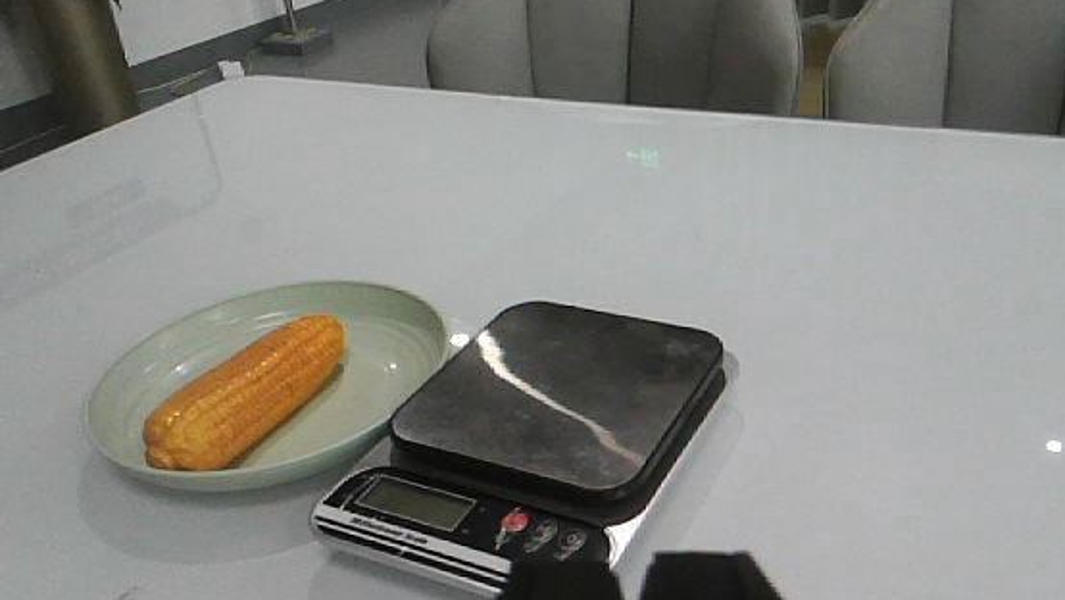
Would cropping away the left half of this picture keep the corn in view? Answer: No
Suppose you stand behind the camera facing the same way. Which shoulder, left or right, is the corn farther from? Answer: Right
